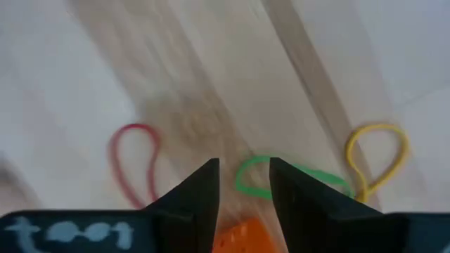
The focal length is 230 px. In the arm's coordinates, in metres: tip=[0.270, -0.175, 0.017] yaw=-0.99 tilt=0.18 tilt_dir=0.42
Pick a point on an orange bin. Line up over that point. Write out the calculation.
Orange bin: pixel (246, 239)
Spot straight below the gripper: (242, 154)
Offset right in the picture ~ 0.002 m
Offset up in the picture ~ -0.053 m
Picture right, in the arm's axes = (cos(yaw), sin(yaw)) = (cos(-0.99), sin(-0.99)) = (0.549, -0.836)
Picture up, in the arm's axes = (-sin(yaw), cos(yaw)) = (0.836, 0.549)
Move = offset right * picture right + offset up * picture up = 0.002 * (0.549, -0.836) + (-0.053) * (0.836, 0.549) = (-0.043, -0.031) m
New position = tip + move = (0.270, -0.175) + (-0.043, -0.031) = (0.227, -0.206) m
Distance to move = sqrt((-0.043)**2 + (-0.031)**2) = 0.053 m
Already lined up (within 0.02 m)? 0.053 >= 0.02, so no
